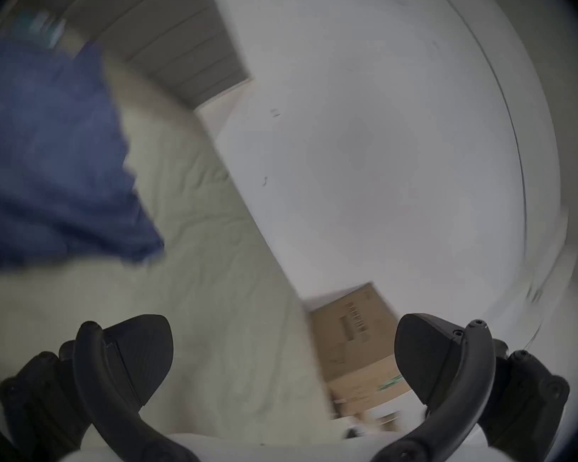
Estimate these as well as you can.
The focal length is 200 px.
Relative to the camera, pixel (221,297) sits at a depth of 46.7 centimeters.
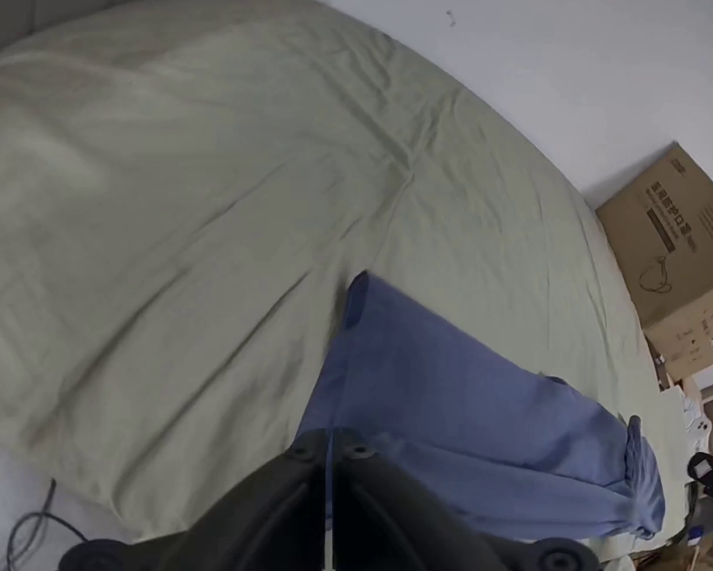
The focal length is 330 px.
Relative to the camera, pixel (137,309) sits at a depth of 15.2 centimeters.
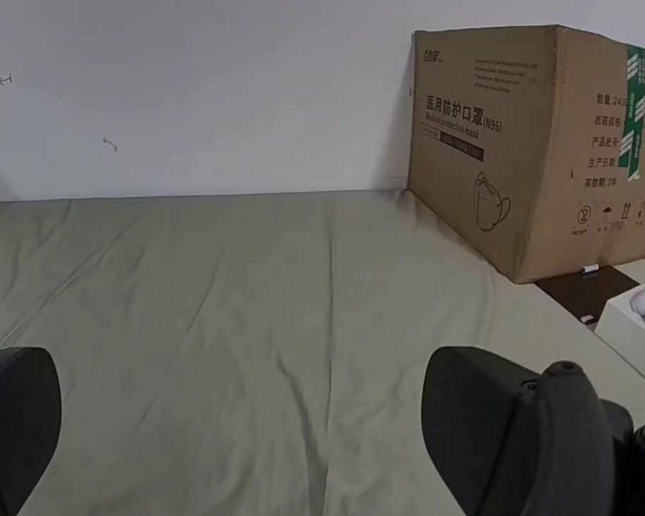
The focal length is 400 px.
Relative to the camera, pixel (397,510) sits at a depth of 37.1 centimeters.
